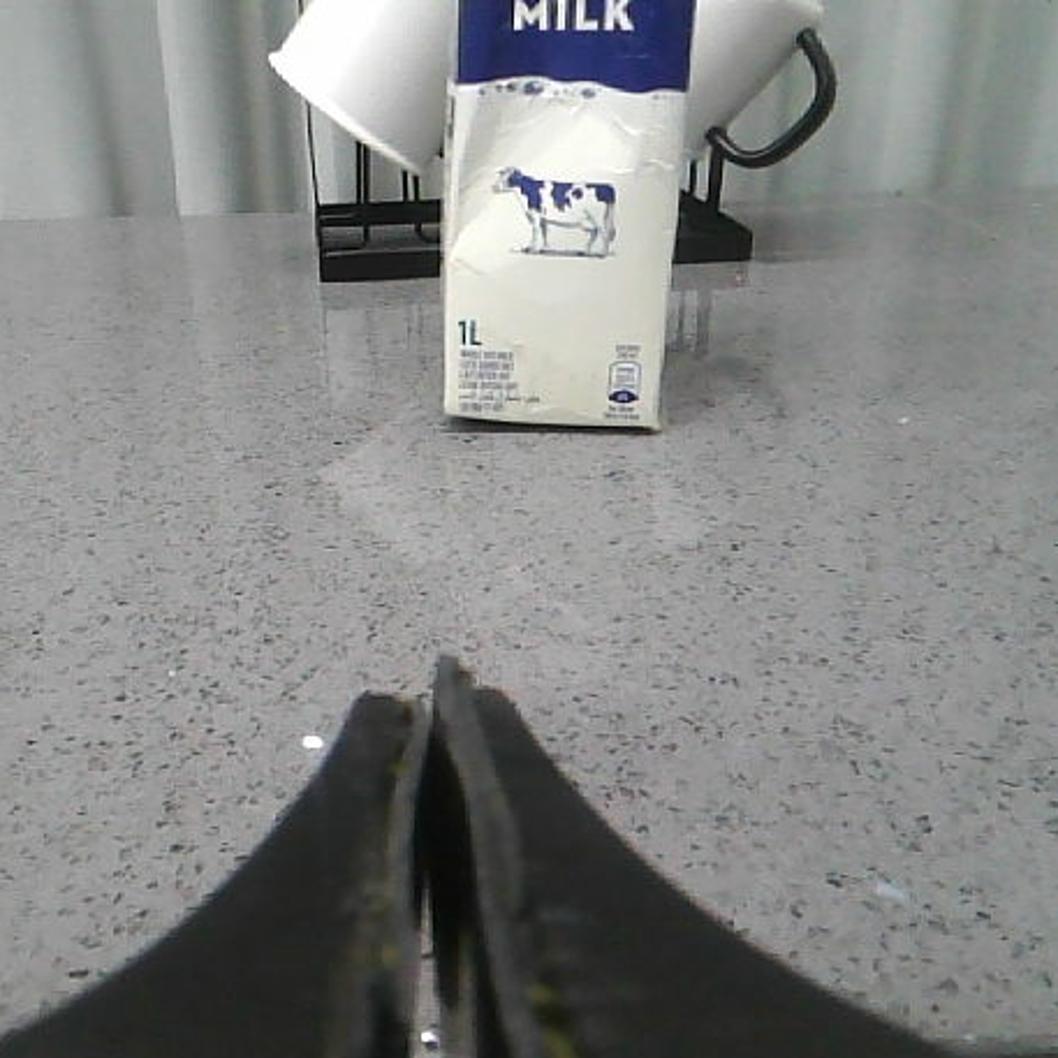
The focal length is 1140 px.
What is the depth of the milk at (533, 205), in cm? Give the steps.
Physical size ≈ 7.0 cm
Edges: (448, 198), (674, 217)
Apparent size = √((674 - 448)² + (217 - 198)²) = 227 px
Depth = focal length × physical size / apparent size = 1140 × 7.0 / 227 = 35.2 cm
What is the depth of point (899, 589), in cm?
29.4
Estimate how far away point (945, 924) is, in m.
0.20
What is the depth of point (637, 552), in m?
0.32
